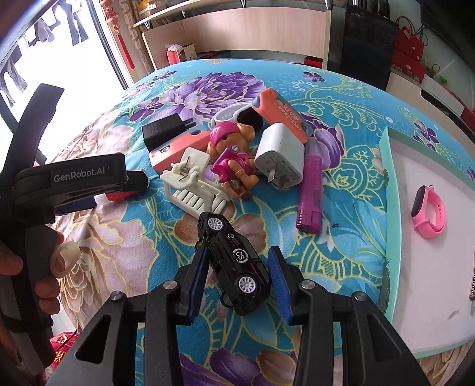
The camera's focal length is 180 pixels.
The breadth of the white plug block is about 5.1cm.
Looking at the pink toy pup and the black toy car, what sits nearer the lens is the black toy car.
